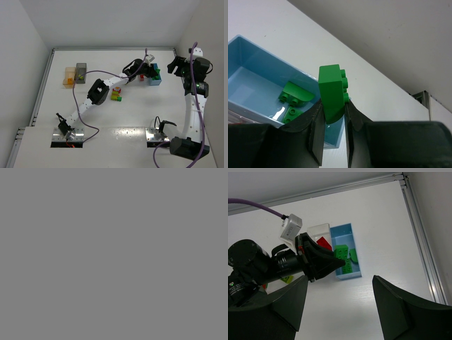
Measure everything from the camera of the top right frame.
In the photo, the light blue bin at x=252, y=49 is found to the left of the gripper.
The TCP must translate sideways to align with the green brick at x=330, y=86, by 2 mm left.
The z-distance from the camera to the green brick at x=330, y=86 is 111 mm.
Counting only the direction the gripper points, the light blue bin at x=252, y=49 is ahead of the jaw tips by 65 mm.
